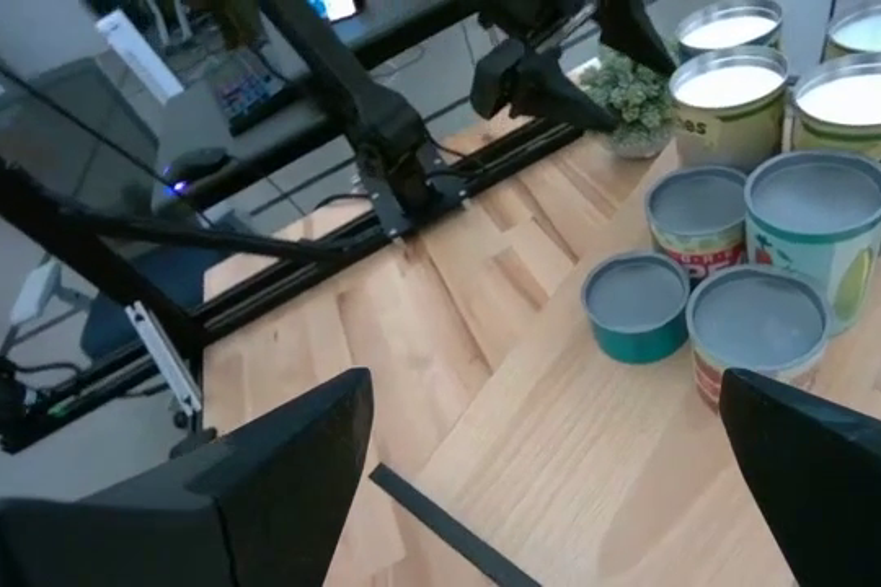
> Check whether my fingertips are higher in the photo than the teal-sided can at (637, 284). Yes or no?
No
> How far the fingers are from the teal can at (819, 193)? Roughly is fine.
23 cm
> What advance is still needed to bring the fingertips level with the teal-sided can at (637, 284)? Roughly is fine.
21 cm
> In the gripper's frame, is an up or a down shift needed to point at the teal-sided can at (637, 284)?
Down
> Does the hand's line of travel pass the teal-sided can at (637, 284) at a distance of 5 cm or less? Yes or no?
No
